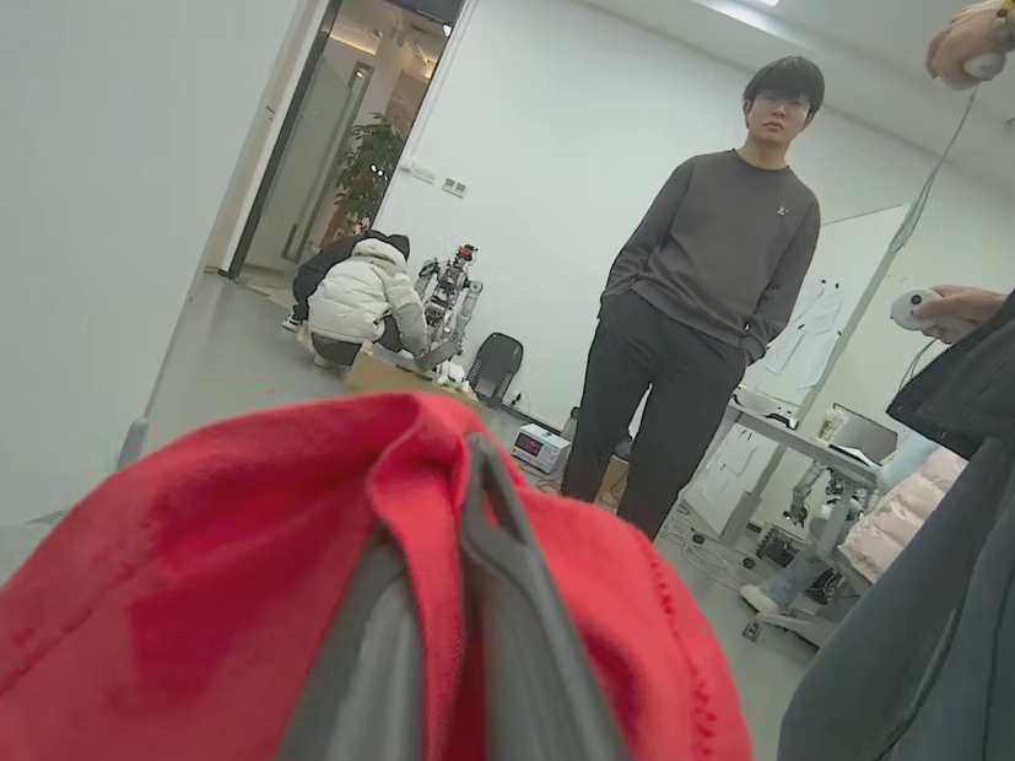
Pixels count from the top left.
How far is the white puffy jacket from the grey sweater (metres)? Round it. 1.8 m
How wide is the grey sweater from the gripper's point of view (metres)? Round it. 0.5 m
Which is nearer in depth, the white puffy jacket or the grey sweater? The grey sweater
